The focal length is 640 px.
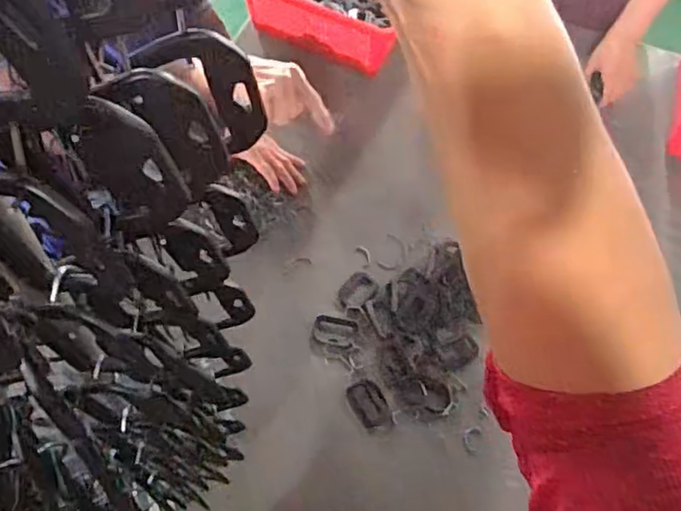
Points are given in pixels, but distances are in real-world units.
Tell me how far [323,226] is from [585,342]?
2.424ft

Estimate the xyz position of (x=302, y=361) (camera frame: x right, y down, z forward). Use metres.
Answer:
(-0.051, 0.141, 0.854)

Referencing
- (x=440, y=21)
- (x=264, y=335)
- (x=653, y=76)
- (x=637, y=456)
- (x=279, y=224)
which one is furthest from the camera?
(x=653, y=76)

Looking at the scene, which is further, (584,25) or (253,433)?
(584,25)

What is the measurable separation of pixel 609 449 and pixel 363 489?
1.853 feet

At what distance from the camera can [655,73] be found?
4.015 feet

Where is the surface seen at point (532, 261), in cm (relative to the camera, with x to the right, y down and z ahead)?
(6.9, 0.2, 23.0)

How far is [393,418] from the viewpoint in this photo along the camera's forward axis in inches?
32.51

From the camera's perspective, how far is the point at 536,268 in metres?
0.231

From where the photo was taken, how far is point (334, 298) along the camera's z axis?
91.2cm

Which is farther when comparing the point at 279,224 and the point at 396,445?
the point at 279,224

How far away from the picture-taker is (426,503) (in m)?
0.774

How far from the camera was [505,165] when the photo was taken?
0.204 meters

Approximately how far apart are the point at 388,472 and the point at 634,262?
24.28 inches

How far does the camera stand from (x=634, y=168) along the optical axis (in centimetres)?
113.5

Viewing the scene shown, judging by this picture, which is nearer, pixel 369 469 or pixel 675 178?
pixel 369 469

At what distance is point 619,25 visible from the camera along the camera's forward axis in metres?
1.058

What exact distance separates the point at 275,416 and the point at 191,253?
22.96 inches

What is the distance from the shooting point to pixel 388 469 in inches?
31.28

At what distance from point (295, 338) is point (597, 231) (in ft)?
2.233

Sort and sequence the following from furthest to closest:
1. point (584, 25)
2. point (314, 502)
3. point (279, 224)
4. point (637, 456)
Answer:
1. point (584, 25)
2. point (279, 224)
3. point (314, 502)
4. point (637, 456)

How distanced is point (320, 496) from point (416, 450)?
0.431ft

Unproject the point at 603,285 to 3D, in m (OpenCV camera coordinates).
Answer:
(0.094, 0.011, 0.227)
